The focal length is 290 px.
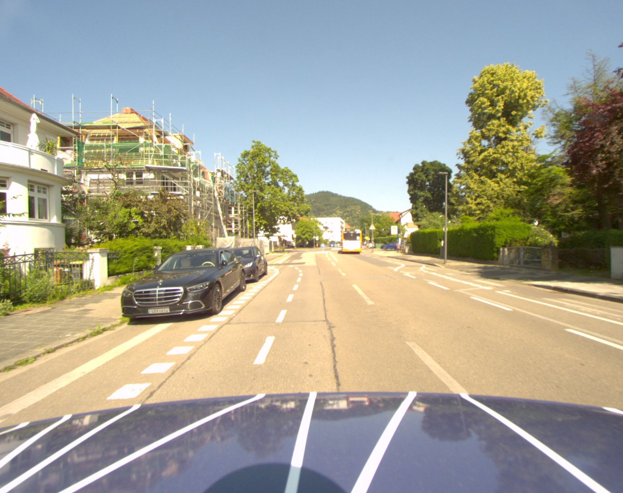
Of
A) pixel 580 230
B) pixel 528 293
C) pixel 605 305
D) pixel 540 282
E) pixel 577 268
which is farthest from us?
pixel 580 230

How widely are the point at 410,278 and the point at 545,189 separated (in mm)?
16025

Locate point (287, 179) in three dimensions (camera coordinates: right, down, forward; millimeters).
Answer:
(-3848, -10723, 47393)

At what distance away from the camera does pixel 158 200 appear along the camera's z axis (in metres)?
20.4

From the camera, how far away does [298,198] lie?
4880cm

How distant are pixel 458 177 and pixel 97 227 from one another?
3335 centimetres

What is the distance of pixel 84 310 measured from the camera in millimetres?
7764

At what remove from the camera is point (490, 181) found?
28.7m

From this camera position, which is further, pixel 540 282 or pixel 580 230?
pixel 580 230

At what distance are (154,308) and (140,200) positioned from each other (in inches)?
704

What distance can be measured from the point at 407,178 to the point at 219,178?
26.9m

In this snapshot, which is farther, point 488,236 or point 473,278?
point 488,236

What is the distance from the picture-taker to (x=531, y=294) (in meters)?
9.50

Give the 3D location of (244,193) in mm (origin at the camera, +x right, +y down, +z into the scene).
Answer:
(-11717, -9191, 51276)

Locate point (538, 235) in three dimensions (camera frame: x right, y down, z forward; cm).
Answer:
(1345, -67, 1728)

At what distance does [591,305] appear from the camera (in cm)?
790

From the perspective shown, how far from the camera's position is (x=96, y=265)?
32.5ft

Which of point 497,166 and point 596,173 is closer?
point 596,173

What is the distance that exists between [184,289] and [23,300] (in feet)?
15.6

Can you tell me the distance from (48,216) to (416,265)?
2122cm

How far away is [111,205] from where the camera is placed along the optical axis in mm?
17227

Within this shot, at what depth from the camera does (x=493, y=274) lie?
561 inches

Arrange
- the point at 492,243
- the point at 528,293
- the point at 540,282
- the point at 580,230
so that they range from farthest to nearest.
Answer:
the point at 580,230, the point at 492,243, the point at 540,282, the point at 528,293
